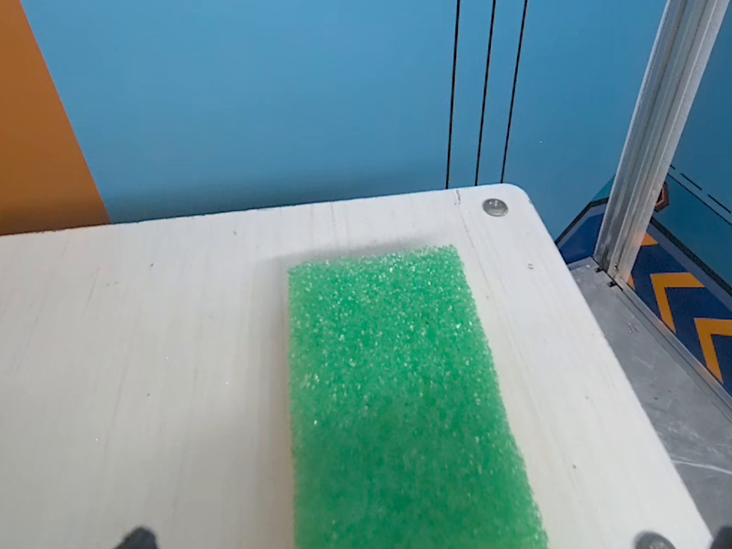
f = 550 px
### Compare pixel [316, 151] with the light-green sponge at [409, 430]: which one is closer to the camera?
The light-green sponge at [409, 430].

### Is the separation between pixel [329, 448] and the camera under 97 mm? Yes or no?
No.

### dist pixel [259, 496] to the light-green sponge at [409, 430]? Report lengths in millimetres.
51 mm.

### Between pixel [470, 523] and pixel [259, 496], which is further from where the shot was taken?
Pixel [259, 496].

### Distance from pixel [470, 523] to pixel [316, 151]? Report lengths in millimetres.
420 mm.

### Distance of pixel [604, 472] relative to pixel [360, 167]? Report lengths in millimetres.
418 mm.

### Which sits closer to the camera, pixel [709, 106] or pixel [604, 472], in this frame?
Pixel [604, 472].

